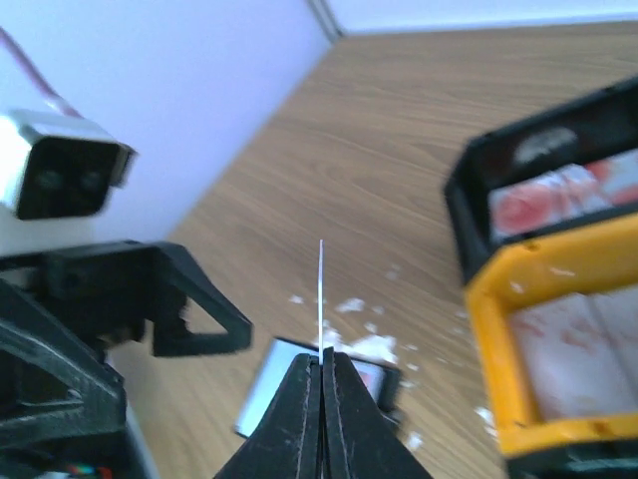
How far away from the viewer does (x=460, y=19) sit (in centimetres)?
58.7

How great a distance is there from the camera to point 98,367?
0.425 ft

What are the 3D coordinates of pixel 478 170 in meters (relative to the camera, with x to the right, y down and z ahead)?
(0.146, -0.066, 0.360)

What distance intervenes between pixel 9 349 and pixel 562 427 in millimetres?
251

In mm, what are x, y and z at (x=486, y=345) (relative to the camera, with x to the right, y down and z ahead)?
(120, 75, 279)

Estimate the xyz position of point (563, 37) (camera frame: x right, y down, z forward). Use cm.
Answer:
(29.0, -24.3, 46.0)

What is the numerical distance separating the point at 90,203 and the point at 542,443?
0.27 m

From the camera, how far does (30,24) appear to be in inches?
20.70

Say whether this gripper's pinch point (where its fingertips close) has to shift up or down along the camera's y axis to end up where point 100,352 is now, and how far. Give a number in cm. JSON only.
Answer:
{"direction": "down", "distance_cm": 2.4}

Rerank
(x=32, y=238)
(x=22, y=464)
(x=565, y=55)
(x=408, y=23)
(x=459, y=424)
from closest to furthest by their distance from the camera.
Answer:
(x=32, y=238), (x=459, y=424), (x=22, y=464), (x=565, y=55), (x=408, y=23)

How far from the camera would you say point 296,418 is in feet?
0.21

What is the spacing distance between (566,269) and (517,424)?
11.0 centimetres

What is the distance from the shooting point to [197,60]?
2.192 feet

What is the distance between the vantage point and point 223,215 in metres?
0.63

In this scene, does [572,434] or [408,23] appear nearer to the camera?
[572,434]

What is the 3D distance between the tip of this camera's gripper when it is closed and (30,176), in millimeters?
149

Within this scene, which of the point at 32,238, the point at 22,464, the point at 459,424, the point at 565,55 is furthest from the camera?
the point at 565,55

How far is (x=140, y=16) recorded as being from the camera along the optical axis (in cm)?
59.7

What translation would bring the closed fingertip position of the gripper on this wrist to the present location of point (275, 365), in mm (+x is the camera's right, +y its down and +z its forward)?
(-48, 98, 313)

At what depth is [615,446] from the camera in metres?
0.19

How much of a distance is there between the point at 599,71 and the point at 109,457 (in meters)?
0.69

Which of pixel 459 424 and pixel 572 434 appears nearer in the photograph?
pixel 572 434

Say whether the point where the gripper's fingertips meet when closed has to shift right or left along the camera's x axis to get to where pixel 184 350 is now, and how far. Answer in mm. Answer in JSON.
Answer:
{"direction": "left", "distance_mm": 76}

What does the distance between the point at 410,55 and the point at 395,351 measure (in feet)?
1.54

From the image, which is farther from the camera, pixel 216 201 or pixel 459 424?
pixel 216 201

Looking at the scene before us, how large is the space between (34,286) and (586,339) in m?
0.33

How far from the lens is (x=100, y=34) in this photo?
57.5cm
